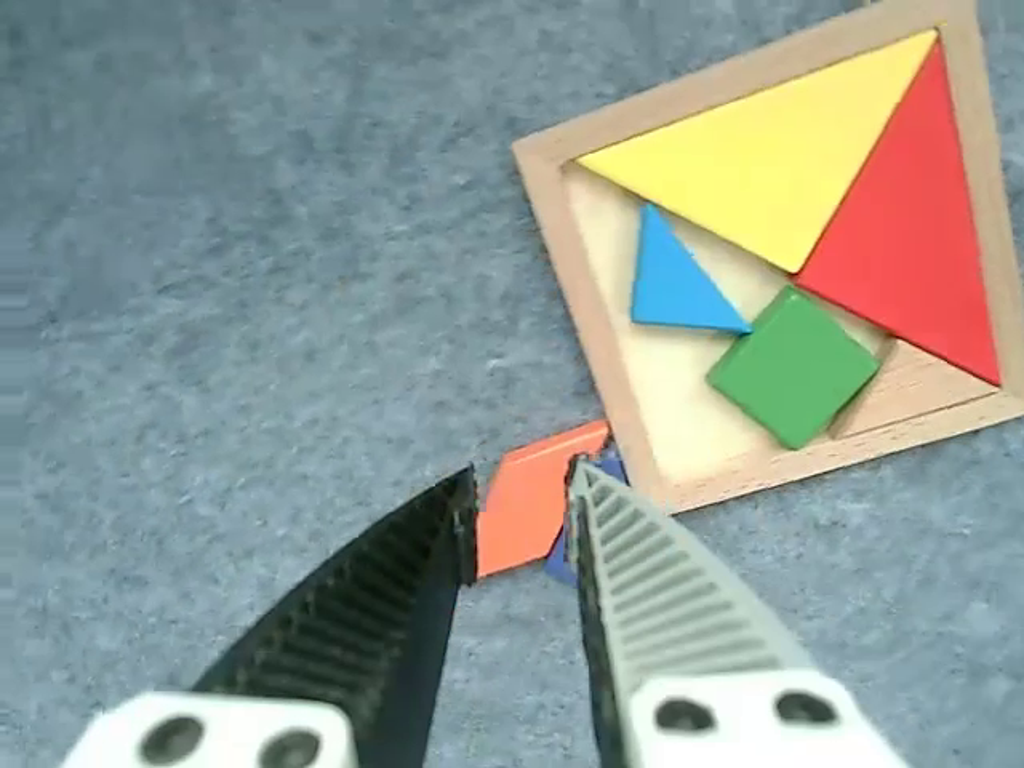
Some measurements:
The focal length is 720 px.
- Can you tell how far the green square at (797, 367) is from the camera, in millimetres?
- ~209 millimetres
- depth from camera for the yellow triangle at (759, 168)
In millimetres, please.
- ~193 millimetres
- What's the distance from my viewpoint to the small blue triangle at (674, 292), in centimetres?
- ~20.5 centimetres
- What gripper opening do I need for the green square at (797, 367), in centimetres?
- ~3.6 centimetres
